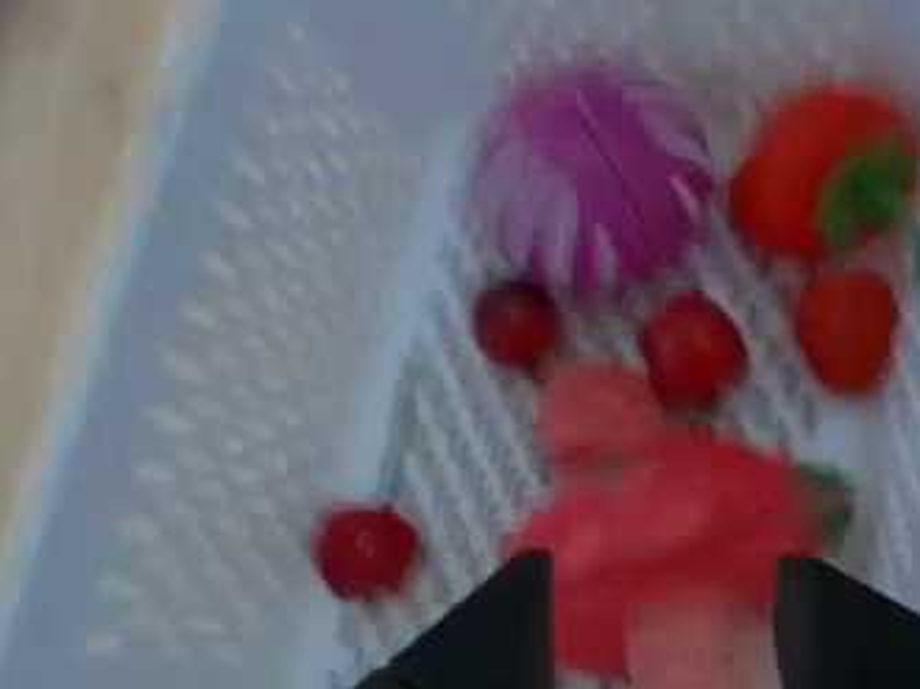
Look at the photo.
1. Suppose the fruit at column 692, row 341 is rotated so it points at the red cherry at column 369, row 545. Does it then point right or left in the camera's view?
left
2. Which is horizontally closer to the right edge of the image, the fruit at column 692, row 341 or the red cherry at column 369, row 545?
the fruit
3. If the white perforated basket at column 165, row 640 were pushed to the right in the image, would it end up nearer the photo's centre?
yes
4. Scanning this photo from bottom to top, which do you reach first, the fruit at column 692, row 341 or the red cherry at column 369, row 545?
the red cherry
